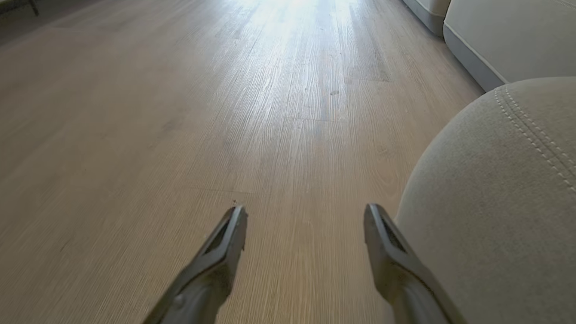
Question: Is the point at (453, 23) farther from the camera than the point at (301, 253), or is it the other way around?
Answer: the point at (453, 23)

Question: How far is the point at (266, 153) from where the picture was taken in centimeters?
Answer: 70.8 centimetres

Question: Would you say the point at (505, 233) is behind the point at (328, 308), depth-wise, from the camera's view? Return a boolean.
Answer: false

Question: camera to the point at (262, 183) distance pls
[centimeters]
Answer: 63.1 centimetres

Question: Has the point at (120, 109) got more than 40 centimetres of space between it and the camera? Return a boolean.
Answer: true

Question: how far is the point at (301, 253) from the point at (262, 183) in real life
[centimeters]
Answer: 18.5 centimetres

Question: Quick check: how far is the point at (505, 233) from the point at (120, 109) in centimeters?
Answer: 91.1 centimetres

